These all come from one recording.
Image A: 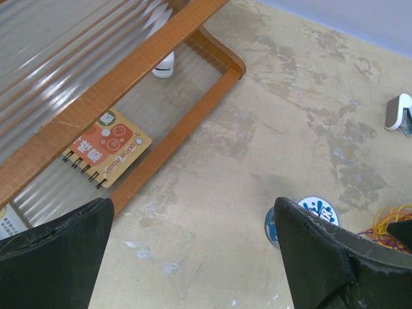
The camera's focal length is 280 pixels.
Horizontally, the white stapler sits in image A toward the right.
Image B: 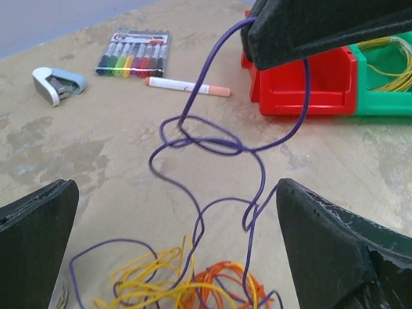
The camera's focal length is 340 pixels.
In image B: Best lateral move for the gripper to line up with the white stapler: left.
